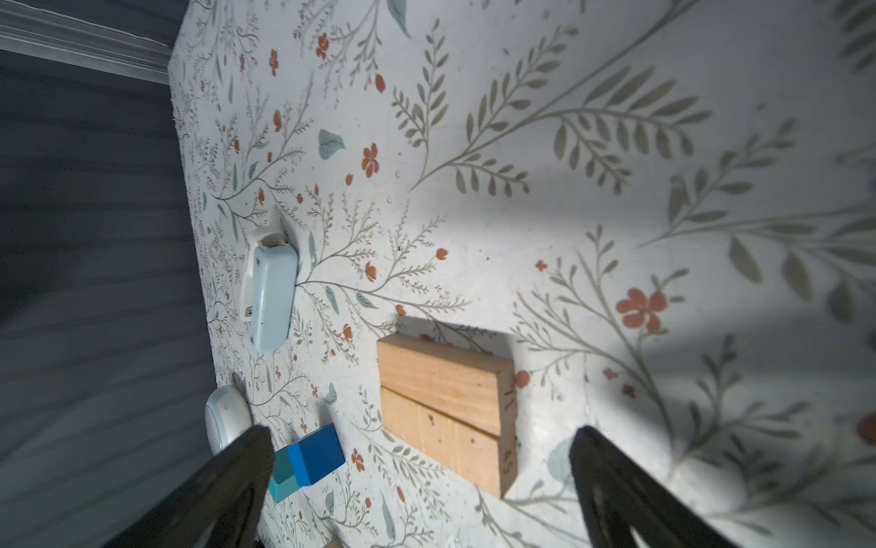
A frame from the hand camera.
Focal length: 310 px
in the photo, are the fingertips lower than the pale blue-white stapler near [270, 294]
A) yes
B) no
A)
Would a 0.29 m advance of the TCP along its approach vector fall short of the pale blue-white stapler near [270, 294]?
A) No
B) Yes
A)
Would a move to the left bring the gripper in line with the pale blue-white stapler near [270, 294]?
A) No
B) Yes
B)
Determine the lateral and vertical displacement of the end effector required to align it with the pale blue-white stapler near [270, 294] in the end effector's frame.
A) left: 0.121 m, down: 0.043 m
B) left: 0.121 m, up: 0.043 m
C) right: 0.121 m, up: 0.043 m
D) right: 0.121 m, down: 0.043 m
A)
